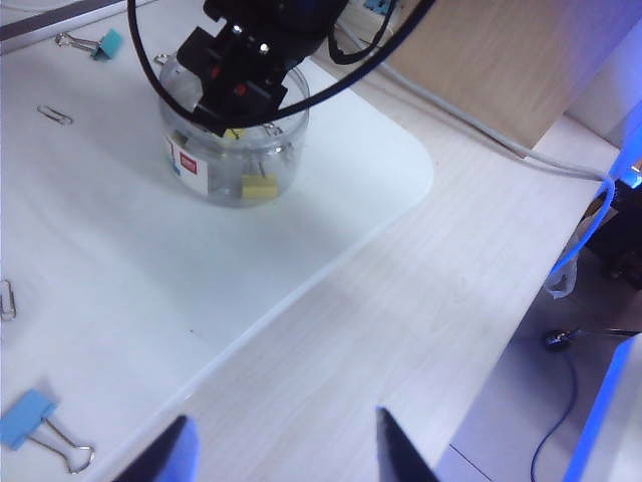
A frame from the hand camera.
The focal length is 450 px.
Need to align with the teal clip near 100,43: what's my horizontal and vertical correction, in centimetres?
Left: 17.9cm, up: 4.0cm.
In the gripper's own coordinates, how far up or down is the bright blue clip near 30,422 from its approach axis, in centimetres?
Down: 11.0cm.
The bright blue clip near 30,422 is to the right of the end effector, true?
No.
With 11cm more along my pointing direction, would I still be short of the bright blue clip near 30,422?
No.
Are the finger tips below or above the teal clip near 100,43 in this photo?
Below.
